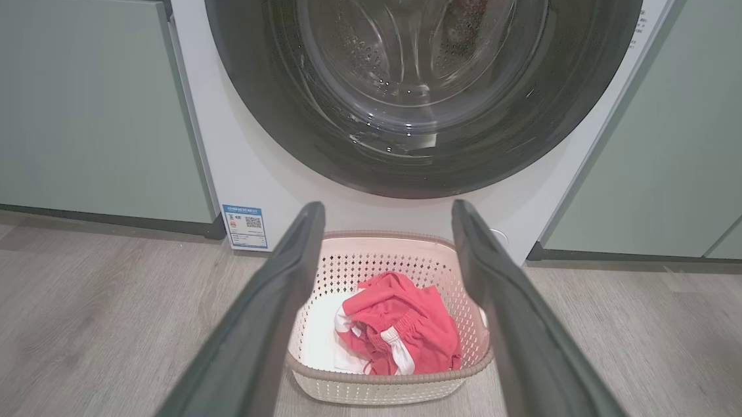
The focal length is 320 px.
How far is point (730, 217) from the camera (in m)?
0.66
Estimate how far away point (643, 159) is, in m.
0.55
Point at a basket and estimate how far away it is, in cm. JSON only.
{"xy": [384, 387], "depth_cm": 40.6}
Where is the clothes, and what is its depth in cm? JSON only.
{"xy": [404, 328], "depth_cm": 43.3}
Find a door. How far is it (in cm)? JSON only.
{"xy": [423, 68], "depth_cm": 46.1}
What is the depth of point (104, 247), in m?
0.65
